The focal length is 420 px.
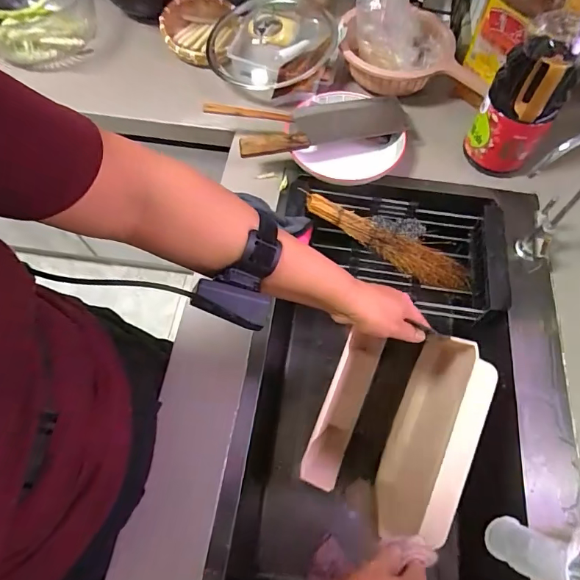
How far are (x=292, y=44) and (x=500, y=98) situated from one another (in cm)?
41.0

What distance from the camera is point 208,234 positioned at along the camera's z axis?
1.233 feet

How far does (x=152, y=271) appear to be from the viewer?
60.44 inches

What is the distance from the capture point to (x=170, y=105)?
1080 mm

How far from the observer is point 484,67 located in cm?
71.0

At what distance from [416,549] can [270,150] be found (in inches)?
21.95

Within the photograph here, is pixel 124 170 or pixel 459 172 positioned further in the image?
pixel 459 172

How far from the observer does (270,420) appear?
0.723 m

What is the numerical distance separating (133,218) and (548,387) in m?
0.576

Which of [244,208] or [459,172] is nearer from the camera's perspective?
[244,208]

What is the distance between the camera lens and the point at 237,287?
0.392 meters

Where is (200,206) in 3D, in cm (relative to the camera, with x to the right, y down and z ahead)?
(-7.8, -7.5, 37.0)

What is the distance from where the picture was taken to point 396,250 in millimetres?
687

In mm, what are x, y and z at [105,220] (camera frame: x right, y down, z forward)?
(-154, -60, 359)

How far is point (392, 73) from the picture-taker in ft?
2.362

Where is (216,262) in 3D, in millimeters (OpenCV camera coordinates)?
(-66, -27, 385)

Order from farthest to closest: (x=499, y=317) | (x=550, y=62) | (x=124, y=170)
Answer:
1. (x=499, y=317)
2. (x=550, y=62)
3. (x=124, y=170)

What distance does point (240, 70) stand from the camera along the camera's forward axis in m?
0.812

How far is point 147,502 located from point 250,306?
33.9 centimetres

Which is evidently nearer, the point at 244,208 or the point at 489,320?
the point at 244,208

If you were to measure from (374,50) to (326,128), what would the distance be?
0.617 ft

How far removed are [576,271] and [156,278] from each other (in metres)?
1.310

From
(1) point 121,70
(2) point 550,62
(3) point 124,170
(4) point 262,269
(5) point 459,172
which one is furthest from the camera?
(1) point 121,70
